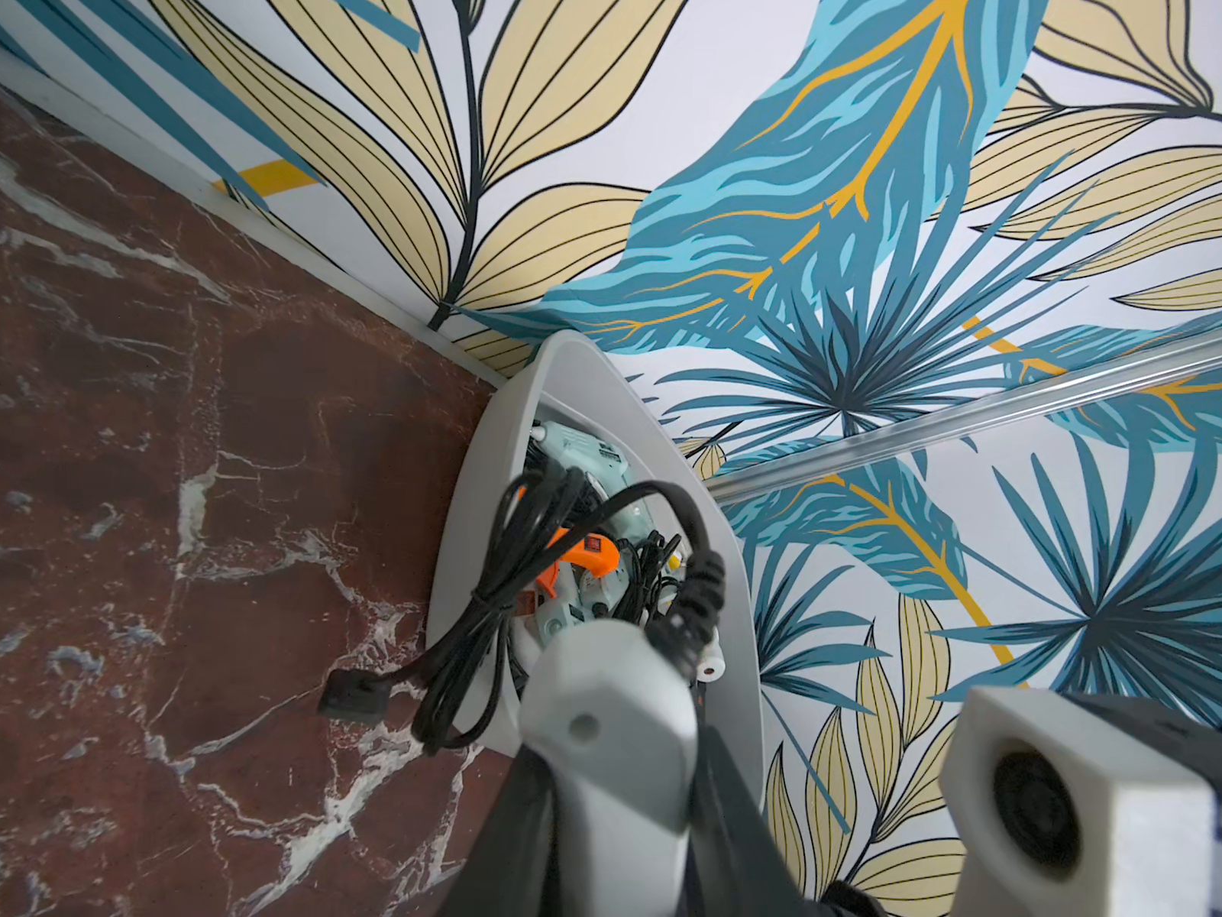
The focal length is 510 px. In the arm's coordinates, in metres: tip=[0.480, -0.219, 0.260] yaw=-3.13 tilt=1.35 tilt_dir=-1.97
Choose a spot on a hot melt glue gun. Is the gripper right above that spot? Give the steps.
Hot melt glue gun: at (607, 708)
Where the gripper would land: (54, 804)
Offset right in the image ≈ -0.022 m, ignoring height (the point only appears right of the landing spot because of the viewpoint)
Offset up in the image ≈ 0.001 m
Image right, in the arm's axes = (cos(yaw), sin(yaw)) = (cos(-3.13), sin(-3.13)) = (-1.000, -0.012)
Image up, in the arm's axes = (-sin(yaw), cos(yaw)) = (0.012, -1.000)
Move = offset right × image right + offset up × image up = -0.022 × (-1.000, -0.012) + 0.001 × (0.012, -1.000) = (0.022, -0.001) m
Target = tip + move = (0.480, -0.219) + (0.022, -0.001) = (0.502, -0.220) m
Distance to move = √(0.022² + (-0.001)²) = 0.022 m
Lined up (within 0.02 m)? 0.022 ≥ 0.02, so no
